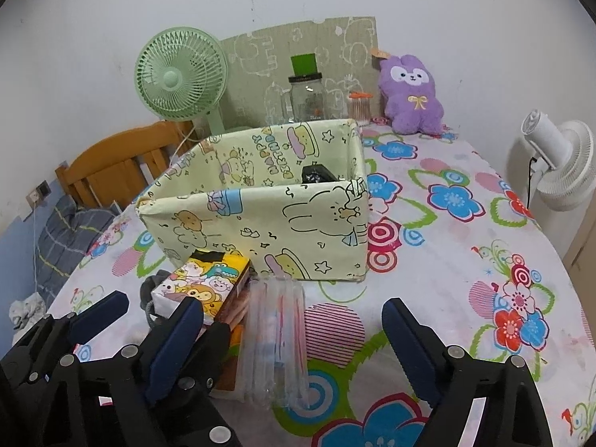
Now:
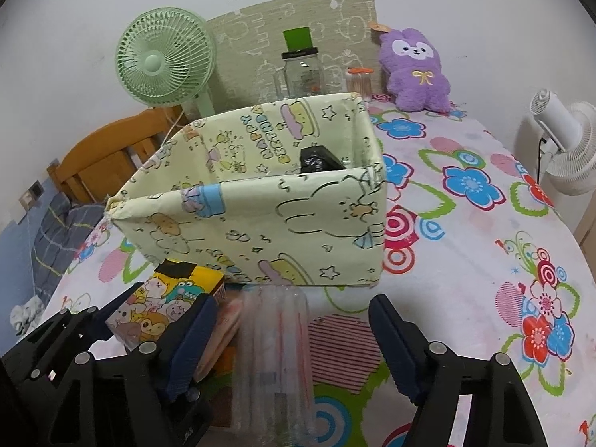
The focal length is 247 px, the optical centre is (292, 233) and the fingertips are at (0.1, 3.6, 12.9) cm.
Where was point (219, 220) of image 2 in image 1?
[236, 219]
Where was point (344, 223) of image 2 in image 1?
[334, 224]
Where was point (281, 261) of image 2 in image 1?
[283, 255]
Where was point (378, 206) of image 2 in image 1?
[360, 210]
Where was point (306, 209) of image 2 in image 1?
[305, 211]
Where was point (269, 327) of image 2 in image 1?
[272, 311]
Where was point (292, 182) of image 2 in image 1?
[295, 190]
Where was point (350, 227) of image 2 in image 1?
[339, 227]
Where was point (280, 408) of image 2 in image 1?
[278, 380]
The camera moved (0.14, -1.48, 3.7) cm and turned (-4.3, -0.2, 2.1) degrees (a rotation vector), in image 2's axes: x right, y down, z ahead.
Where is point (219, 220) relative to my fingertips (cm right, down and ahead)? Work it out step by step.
Same point in image 1: (236, 219)
Lens distortion: small
Without the rotation = (236, 219) rotated by (4.3, 0.2, -2.1) degrees = (236, 202)
Parallax in y = 202 - 220 = -18 px
Pixels from centre = 202 - 233 = -31 px
Depth = (focal length · move down - pixels from centre · move ahead) / parallax = (247 · (-1.48) - (-31) · 3.7) / (-18) = (-365.56 - (-114.7)) / (-18) = -250.86 / (-18) = 13.9 cm
Right of the camera = (x - centre x) · depth / focal length = (219 - 292) · 13.9 / 247 = -4.1 cm
Down from the camera = (y - centre y) · depth / focal length = (220 - 233) · 13.9 / 247 = -0.7 cm
From the fingertips = (right, down, depth) - fingertips = (-4.1, -0.7, 13.9) - (0.1, 3.6, 12.9) = (-4.2, -4.3, 1.0) cm
Is that point where the fingertips would close? no
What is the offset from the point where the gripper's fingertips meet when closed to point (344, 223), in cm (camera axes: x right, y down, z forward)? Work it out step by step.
Same point in image 1: (334, 224)
Lens distortion: small
Without the rotation = (334, 224) rotated by (4.3, 0.2, -2.1) degrees = (334, 204)
Parallax in y = 204 - 223 = -19 px
Pixels from centre = 204 - 233 = -29 px
Depth = (focal length · move down - pixels from centre · move ahead) / parallax = (247 · (-1.48) - (-29) · 3.7) / (-19) = (-365.56 - (-107.3)) / (-19) = -258.26 / (-19) = 13.6 cm
Right of the camera = (x - centre x) · depth / focal length = (344 - 292) · 13.6 / 247 = 2.9 cm
Down from the camera = (y - centre y) · depth / focal length = (223 - 233) · 13.6 / 247 = -0.6 cm
From the fingertips = (right, down, depth) - fingertips = (2.9, -0.6, 13.6) - (0.1, 3.6, 12.9) = (2.8, -4.2, 0.7) cm
Is that point where the fingertips would close? no
